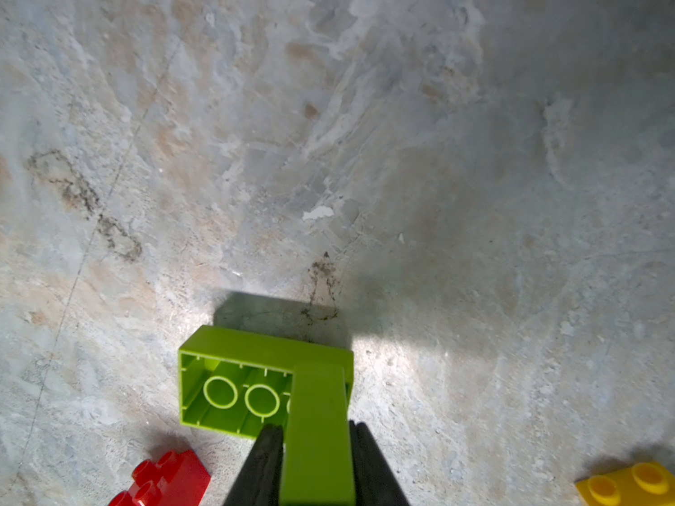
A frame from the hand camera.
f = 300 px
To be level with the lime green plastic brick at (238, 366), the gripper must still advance 26 millimetres.
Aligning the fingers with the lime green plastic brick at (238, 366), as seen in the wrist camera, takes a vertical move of 4 millimetres up.
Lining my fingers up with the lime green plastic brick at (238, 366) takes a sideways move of 28 millimetres left.
